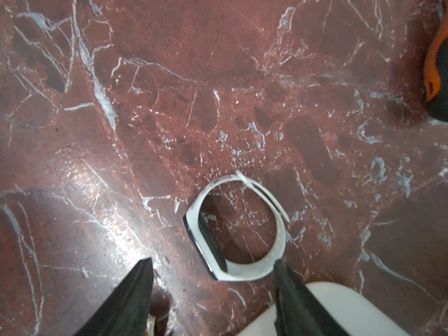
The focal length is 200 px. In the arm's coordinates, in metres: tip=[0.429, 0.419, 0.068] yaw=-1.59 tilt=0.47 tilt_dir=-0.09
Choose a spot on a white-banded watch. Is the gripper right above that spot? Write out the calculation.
White-banded watch: pixel (203, 245)
Spot straight below the gripper: (208, 241)
Error right in the image ≈ -0.003 m
Error up in the image ≈ -0.002 m
Image right, in the arm's axes = (cos(yaw), sin(yaw)) = (cos(-1.59), sin(-1.59)) = (-0.019, -1.000)
Image up, in the arm's axes = (-sin(yaw), cos(yaw)) = (1.000, -0.019)
Move = error right · image right + error up · image up = -0.003 · (-0.019, -1.000) + (-0.002) · (1.000, -0.019) = (-0.002, 0.003) m
New position = tip + move = (0.429, 0.419) + (-0.002, 0.003) = (0.427, 0.422) m
Distance to move = √((-0.002)² + 0.003²) = 0.004 m
Lined up (within 0.02 m)? 0.004 < 0.02, so yes
